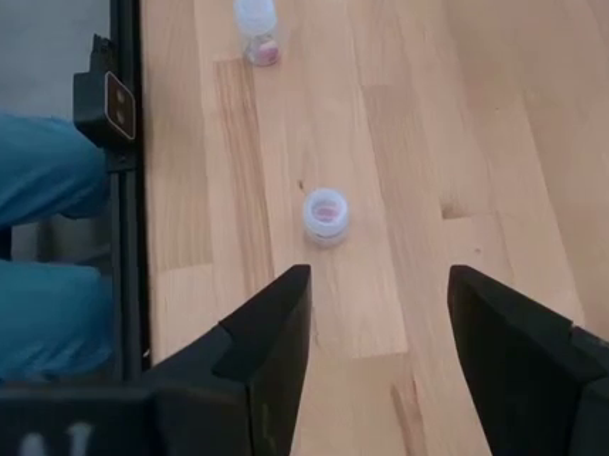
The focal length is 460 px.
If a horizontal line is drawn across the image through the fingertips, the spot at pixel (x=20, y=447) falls below it.
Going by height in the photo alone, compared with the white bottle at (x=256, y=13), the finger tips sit lower.
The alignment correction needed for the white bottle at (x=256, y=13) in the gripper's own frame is 0.08 meters left and 0.07 meters up.
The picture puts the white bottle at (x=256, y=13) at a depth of 0.36 meters.
